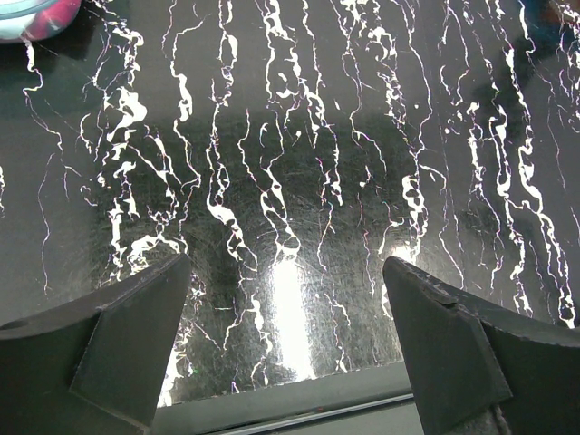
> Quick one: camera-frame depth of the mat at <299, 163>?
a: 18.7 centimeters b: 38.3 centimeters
b
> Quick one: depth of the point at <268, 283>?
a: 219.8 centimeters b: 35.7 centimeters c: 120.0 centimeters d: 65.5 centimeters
b
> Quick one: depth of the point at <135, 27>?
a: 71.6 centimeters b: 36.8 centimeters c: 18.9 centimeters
b
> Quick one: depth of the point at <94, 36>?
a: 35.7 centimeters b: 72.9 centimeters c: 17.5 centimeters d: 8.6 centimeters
a
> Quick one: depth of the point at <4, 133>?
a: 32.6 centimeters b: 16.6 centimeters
a
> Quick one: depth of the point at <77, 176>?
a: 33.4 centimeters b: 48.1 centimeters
a
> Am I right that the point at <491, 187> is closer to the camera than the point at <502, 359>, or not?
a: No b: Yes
a
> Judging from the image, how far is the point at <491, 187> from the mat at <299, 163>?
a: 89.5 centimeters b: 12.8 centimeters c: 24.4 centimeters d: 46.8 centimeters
c
